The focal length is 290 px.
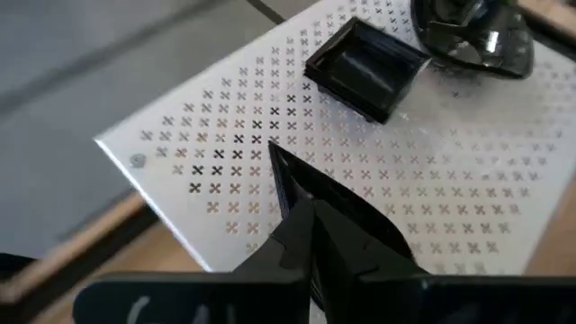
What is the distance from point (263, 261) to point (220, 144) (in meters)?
0.13

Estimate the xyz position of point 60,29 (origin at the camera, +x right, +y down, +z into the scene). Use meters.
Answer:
(-1.284, -0.759, 1.615)

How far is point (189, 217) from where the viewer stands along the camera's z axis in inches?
6.30

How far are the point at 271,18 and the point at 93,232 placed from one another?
175.8 cm

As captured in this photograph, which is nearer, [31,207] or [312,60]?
[312,60]

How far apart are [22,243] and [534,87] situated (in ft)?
4.95

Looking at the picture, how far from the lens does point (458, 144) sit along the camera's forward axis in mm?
197

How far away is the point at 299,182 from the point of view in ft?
0.49

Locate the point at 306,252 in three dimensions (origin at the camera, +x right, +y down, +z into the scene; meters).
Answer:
(0.004, 0.020, 0.066)

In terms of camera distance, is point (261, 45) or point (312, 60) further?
point (261, 45)

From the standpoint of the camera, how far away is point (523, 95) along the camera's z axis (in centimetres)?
22.2

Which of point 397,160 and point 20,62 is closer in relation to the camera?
point 397,160

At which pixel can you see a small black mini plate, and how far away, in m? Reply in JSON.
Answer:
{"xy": [343, 202], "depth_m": 0.145}

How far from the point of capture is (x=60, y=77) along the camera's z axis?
145.5 cm

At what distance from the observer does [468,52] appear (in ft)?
0.69

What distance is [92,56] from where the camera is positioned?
1.53m

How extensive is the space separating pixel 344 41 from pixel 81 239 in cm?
31.4

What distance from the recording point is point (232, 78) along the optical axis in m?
0.21
